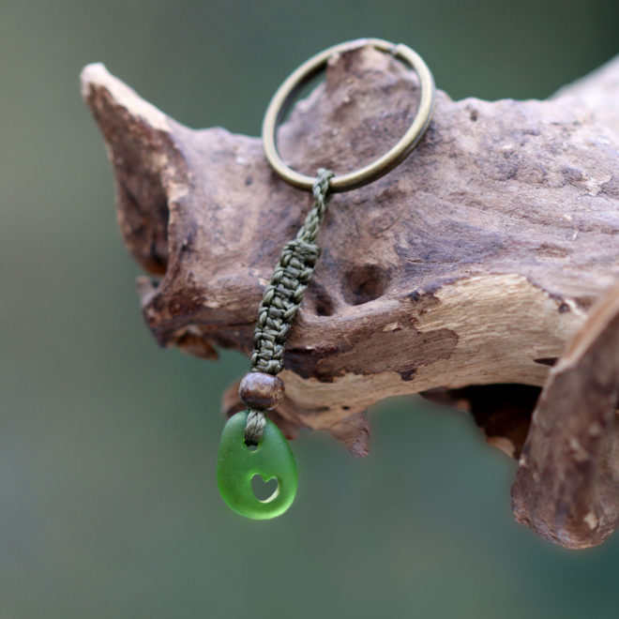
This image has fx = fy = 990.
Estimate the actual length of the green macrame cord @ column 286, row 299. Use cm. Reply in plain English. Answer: 4.6 centimeters or so.
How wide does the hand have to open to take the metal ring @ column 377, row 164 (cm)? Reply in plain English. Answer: I'd say 3.2 centimeters.
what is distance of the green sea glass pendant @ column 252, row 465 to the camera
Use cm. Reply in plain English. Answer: It's 16.3 centimeters away.
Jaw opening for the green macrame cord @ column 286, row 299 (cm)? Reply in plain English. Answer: About 0.6 centimeters.
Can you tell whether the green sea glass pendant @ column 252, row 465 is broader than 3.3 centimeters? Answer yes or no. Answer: No
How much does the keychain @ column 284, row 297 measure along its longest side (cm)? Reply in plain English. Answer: That's around 8.1 centimeters.
